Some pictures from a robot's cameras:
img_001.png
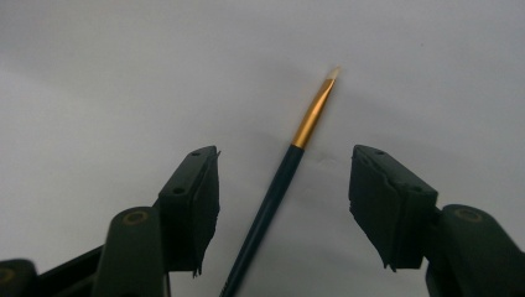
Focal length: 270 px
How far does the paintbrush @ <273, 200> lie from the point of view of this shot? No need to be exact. Roughly 13 centimeters.
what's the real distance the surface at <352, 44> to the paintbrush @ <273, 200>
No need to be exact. Roughly 9 centimeters.
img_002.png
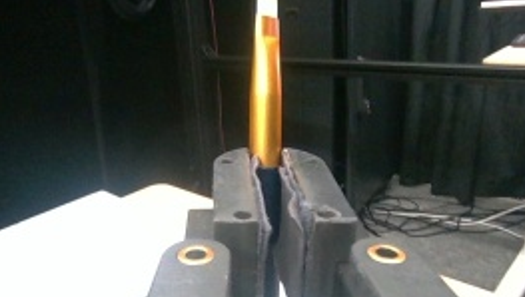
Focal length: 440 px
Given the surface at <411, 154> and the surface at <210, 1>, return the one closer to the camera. The surface at <210, 1>.
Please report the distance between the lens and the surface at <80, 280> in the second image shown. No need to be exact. Roughly 40 centimeters.
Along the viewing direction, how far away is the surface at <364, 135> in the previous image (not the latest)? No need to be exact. Roughly 14 centimeters.
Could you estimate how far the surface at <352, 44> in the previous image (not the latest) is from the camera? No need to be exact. Roughly 13 centimeters.
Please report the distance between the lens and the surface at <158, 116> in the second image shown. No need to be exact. Roughly 157 centimeters.
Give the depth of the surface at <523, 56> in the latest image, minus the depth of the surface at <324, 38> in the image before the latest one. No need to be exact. 96 centimeters.
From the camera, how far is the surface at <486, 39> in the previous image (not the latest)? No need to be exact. Roughly 13 centimeters.
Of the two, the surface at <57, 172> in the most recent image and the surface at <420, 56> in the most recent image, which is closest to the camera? The surface at <57, 172> in the most recent image.
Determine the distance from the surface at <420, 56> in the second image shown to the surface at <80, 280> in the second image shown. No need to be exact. Roughly 187 centimeters.
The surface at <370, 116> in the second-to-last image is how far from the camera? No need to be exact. Roughly 14 centimeters.
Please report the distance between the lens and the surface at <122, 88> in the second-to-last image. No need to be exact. Roughly 13 centimeters.
